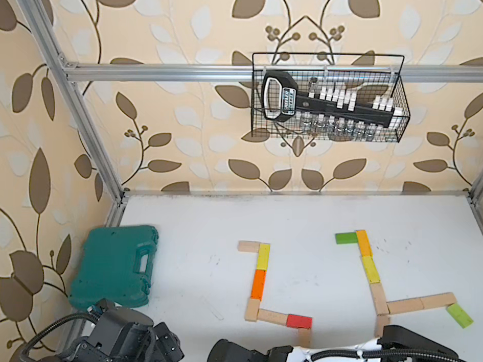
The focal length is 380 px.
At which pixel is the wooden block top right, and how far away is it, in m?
(404, 305), 0.966 m
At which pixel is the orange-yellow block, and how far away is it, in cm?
(363, 238), 110.1 cm
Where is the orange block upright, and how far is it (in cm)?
(257, 289), 99.8 cm
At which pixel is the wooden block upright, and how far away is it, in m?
(440, 300), 0.978 m
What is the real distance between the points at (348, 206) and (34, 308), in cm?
90.4
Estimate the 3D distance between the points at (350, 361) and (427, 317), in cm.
51.4
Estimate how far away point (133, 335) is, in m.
0.47
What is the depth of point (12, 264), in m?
0.79
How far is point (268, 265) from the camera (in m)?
1.05
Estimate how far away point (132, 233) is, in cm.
106.4
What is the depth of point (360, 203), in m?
1.20
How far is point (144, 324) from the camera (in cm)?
47.8
